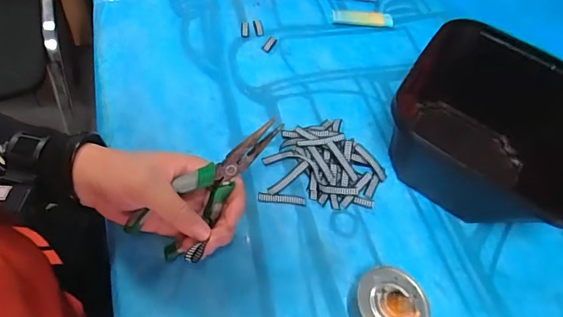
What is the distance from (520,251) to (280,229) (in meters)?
0.235

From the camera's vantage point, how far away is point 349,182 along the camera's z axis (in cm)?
48.2

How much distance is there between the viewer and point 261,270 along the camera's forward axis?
1.380 ft

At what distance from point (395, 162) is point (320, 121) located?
9.0cm

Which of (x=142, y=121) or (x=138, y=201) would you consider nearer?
(x=138, y=201)

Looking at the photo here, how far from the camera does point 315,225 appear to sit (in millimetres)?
455

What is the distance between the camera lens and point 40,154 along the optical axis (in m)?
0.374

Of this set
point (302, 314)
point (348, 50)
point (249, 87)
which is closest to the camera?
point (302, 314)

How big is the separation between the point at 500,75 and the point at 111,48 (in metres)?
0.508

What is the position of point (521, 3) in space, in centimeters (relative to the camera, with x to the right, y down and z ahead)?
(35.7, -23.8, 71.7)

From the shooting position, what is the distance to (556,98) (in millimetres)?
612

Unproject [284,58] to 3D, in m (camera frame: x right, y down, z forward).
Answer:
(0.002, -0.128, 0.556)

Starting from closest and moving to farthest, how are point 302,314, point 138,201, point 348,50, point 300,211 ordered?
point 138,201 → point 302,314 → point 300,211 → point 348,50

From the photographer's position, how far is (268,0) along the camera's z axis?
2.003ft

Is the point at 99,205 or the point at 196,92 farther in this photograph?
the point at 196,92

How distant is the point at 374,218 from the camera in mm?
475

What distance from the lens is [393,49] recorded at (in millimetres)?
605

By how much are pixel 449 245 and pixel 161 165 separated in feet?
0.968

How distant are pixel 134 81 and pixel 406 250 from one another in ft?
1.117

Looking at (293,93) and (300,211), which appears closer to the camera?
(300,211)

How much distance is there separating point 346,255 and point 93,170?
250 millimetres

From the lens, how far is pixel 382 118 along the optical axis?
546 millimetres

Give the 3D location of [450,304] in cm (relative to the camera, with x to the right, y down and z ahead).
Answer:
(14.7, 13.0, 44.6)
